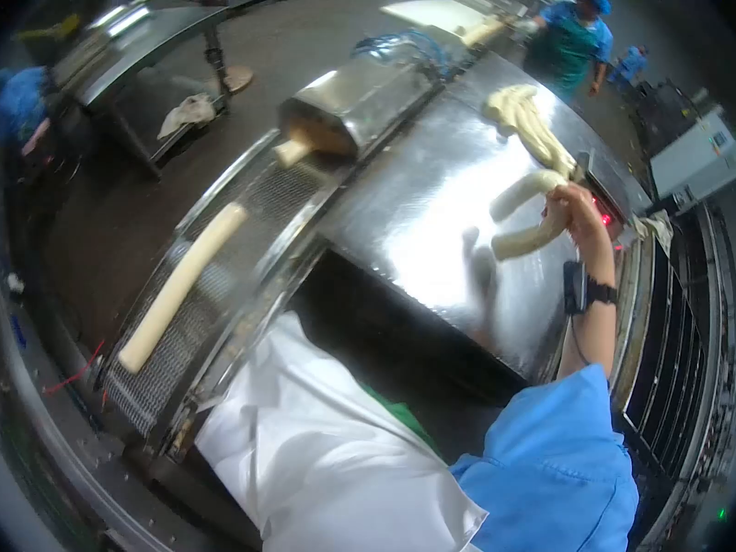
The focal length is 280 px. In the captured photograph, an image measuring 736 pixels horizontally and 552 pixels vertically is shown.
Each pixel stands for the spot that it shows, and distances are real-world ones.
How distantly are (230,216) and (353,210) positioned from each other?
0.24 m

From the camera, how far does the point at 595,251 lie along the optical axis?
1.016 ft

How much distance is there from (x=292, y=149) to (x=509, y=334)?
56.7 centimetres

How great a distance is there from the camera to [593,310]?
11.13 inches

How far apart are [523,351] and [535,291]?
0.451 ft

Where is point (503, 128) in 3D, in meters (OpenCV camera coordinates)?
(0.379, -0.414, 0.647)

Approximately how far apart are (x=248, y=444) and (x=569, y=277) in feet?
2.14

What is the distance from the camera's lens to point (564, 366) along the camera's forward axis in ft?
1.03

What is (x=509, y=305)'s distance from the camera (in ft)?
1.72

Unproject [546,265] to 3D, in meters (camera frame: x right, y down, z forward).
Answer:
(0.427, -0.030, 0.581)

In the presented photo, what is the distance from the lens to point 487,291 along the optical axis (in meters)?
0.53

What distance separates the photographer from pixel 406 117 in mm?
617

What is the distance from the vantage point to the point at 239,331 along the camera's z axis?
24.04 inches

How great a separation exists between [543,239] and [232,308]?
0.54 meters

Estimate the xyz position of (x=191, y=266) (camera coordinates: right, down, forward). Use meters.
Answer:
(-0.313, -0.019, 0.435)

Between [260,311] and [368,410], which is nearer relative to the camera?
[368,410]

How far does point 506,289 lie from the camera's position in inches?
20.95

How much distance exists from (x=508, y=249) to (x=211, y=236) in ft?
1.76

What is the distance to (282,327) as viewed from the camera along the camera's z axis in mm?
641
